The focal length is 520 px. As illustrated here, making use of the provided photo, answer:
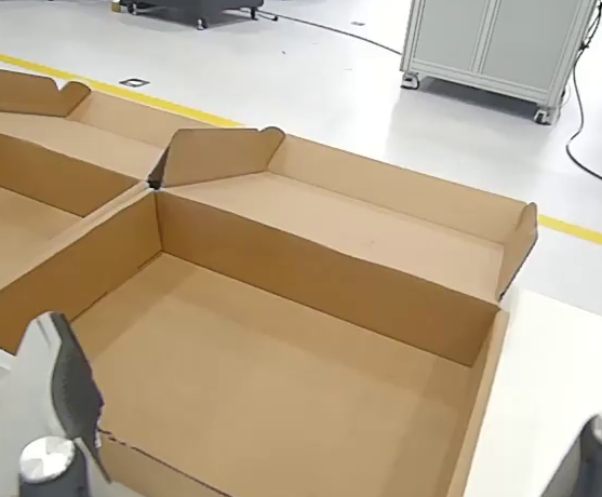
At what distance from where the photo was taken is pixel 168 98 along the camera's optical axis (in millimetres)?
2519

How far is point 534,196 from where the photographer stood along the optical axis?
2004 millimetres

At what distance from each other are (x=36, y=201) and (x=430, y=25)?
2572 millimetres

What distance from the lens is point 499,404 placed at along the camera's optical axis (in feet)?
1.269

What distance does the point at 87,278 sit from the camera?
0.434 meters

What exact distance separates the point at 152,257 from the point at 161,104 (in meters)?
2.139

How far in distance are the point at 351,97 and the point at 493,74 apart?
758 mm

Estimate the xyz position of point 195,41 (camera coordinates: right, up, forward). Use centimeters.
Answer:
(-68.1, 129.4, 338.8)

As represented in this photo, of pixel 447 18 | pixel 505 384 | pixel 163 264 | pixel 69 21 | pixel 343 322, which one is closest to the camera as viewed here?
pixel 505 384

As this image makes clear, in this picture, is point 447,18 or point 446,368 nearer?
point 446,368

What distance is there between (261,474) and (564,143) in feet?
8.638

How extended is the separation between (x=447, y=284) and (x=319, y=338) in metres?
0.116

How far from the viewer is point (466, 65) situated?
271.2 cm

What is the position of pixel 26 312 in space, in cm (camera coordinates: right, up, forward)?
(-20.0, -4.7, 38.9)

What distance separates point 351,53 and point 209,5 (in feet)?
3.360

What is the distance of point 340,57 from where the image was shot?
3350mm

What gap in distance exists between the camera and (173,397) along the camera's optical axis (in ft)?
1.242

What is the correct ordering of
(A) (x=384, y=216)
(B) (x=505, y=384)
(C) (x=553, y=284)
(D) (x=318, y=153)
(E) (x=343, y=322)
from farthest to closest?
(C) (x=553, y=284) → (D) (x=318, y=153) → (A) (x=384, y=216) → (E) (x=343, y=322) → (B) (x=505, y=384)

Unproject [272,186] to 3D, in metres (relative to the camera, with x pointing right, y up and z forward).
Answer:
(-0.035, 0.068, 0.587)

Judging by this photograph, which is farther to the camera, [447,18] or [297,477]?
[447,18]

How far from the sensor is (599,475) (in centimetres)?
7.2

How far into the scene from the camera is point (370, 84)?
2.968 metres

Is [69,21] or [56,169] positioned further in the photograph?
[69,21]
